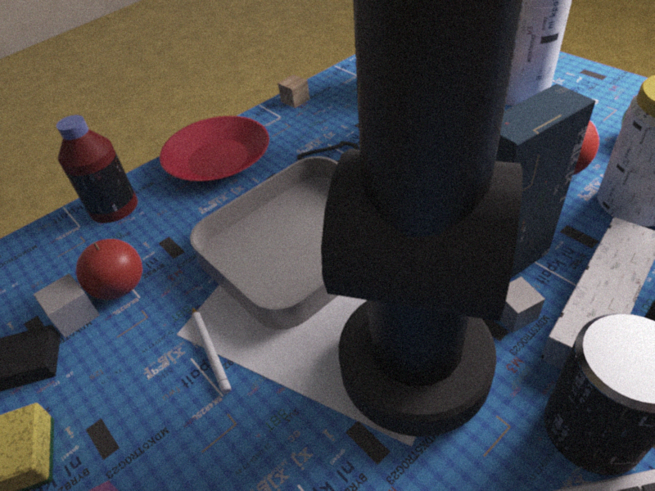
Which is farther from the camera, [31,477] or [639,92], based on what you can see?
[639,92]

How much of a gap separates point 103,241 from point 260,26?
235.8 cm

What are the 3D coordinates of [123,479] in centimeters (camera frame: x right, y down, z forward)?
(-16.7, 19.1, 42.0)

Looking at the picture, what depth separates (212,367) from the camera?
47.7 cm

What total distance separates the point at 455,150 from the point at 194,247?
0.365m

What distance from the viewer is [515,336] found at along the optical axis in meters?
0.479

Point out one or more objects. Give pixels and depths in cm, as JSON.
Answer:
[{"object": "bottle", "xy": [95, 171], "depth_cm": 59.4}, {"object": "plate", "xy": [214, 148], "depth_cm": 73.3}, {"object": "pen", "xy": [210, 352], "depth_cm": 48.6}, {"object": "block", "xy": [66, 305], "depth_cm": 50.8}]

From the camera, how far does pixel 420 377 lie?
0.405 m

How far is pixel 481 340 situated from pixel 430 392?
67mm

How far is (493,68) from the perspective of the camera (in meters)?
0.232

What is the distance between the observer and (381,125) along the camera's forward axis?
10.16 inches

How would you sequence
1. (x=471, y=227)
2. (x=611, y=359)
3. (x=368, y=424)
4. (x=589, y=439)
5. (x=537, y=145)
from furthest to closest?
(x=368, y=424), (x=537, y=145), (x=589, y=439), (x=611, y=359), (x=471, y=227)

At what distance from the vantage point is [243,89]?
2.178 metres

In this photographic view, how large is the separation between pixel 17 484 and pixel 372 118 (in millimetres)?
397

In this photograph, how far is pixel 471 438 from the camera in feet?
1.369

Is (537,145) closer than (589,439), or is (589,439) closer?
(589,439)

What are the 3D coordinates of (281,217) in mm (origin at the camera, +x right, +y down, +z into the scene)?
(-56, -34, 618)

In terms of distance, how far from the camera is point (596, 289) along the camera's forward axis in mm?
465
